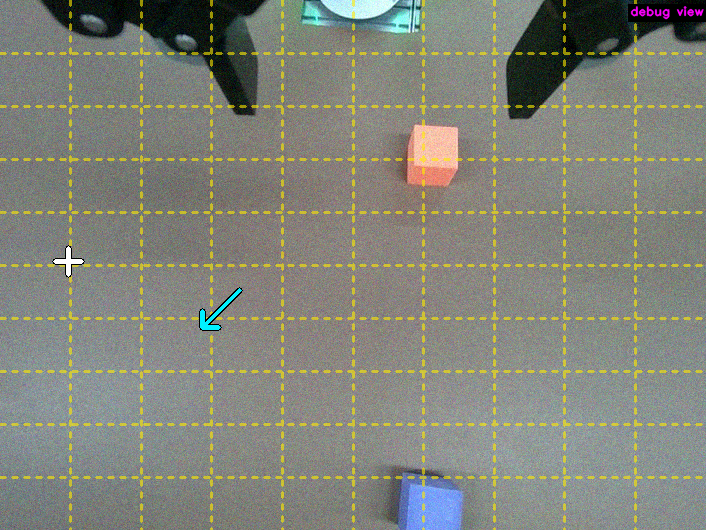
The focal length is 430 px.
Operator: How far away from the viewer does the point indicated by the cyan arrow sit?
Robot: Roughly 574 mm.
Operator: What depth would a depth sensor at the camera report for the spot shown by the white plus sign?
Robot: I'd estimate 596 mm.
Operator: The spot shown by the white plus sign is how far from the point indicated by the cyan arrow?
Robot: My estimate is 217 mm.
